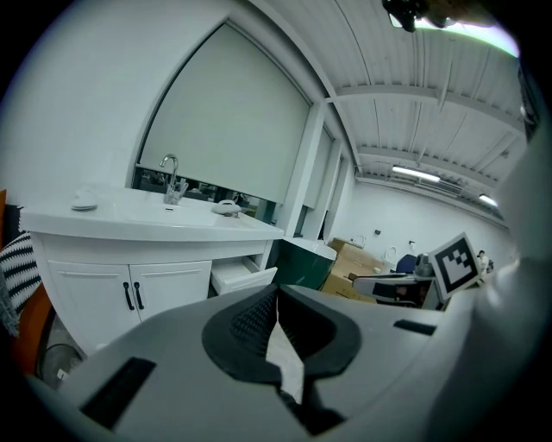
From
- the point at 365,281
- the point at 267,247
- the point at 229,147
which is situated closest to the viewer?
the point at 365,281

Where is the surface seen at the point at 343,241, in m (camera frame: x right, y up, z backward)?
(1.688, -0.503, -3.031)

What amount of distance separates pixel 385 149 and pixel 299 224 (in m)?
2.824

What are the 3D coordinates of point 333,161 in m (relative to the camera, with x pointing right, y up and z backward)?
(1.183, 1.232, -2.439)

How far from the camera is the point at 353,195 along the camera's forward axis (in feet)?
13.620

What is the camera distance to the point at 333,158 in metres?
2.441

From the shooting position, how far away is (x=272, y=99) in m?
1.145

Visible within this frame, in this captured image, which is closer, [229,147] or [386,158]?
[229,147]

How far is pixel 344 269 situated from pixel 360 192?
150.75 inches

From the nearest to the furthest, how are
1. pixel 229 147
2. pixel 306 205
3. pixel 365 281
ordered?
pixel 365 281 → pixel 229 147 → pixel 306 205

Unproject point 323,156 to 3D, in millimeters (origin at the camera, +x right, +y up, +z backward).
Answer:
(931, 1264, -2314)

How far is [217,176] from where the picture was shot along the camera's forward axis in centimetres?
103.1

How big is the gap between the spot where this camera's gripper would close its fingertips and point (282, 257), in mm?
1110

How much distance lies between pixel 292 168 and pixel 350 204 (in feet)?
11.203

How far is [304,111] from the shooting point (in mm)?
1554

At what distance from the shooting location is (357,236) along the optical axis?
12.613 ft

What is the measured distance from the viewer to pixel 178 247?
14.81 inches

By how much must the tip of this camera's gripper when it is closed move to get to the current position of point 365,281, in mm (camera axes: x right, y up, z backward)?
(129, -40, -58)

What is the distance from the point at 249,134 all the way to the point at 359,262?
186.6cm

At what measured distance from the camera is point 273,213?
2.162 m

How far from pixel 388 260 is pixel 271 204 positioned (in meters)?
3.720

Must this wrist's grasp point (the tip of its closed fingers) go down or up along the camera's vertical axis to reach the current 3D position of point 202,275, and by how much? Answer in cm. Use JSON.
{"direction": "down", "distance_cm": 16.9}

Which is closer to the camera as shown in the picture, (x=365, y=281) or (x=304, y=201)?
(x=365, y=281)

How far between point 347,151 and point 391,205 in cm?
243.9

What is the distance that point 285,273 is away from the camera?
1.204 m

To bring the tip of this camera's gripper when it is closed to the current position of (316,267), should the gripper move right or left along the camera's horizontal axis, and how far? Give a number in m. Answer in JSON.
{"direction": "right", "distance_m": 0.353}
